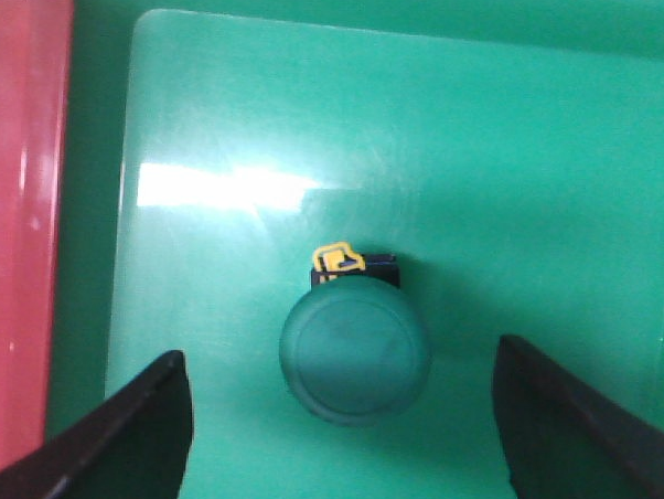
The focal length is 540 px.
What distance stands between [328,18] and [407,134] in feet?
0.172

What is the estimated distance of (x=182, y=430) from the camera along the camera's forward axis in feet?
0.356

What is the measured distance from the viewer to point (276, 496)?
0.210m

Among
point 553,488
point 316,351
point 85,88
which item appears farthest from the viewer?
point 85,88

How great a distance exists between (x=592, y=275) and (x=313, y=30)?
0.461ft

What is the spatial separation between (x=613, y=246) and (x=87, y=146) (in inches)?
7.68

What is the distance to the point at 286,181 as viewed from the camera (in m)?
0.208

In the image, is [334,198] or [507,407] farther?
[334,198]

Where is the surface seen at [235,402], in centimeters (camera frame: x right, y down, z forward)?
(-3.7, 5.8, 20.9)

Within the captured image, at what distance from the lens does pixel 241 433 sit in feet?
0.687

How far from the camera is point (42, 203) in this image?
17.8 centimetres

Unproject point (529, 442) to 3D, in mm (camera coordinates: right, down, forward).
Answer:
(36, 35, 98)

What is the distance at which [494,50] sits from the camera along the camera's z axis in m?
0.204

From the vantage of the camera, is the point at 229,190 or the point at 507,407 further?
the point at 229,190

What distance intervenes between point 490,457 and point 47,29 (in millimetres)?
213

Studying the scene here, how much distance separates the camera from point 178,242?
20.9 centimetres

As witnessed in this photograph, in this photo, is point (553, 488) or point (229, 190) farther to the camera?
point (229, 190)

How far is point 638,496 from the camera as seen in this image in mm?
64

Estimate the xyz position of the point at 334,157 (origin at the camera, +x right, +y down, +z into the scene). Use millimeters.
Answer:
(1, -35, 207)

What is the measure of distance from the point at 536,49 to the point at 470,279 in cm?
9.1

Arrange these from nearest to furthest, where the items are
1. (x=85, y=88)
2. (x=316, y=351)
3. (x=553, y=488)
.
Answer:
1. (x=553, y=488)
2. (x=316, y=351)
3. (x=85, y=88)

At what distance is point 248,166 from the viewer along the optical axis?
0.682ft

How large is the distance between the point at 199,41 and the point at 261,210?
6.9cm
